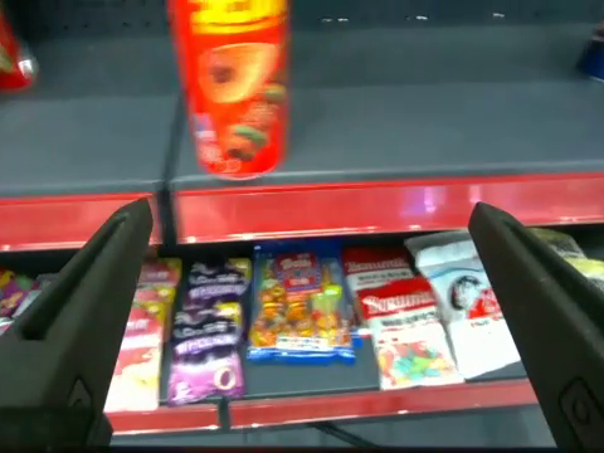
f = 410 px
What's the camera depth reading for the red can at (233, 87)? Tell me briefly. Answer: 0.249 metres.
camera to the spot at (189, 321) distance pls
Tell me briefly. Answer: Its depth is about 0.653 metres.
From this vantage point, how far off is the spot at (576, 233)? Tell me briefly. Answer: The camera is 0.832 metres from the spot at (576, 233).
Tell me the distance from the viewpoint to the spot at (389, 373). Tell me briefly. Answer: Around 0.614 metres.
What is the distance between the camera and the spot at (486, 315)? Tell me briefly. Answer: It's 0.661 metres away.
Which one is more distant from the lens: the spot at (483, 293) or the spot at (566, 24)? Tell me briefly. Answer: The spot at (483, 293).
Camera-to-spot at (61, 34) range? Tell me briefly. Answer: Looks like 0.486 metres.
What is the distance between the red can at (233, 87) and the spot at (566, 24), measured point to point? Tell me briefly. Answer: Somewhere around 0.495 metres.
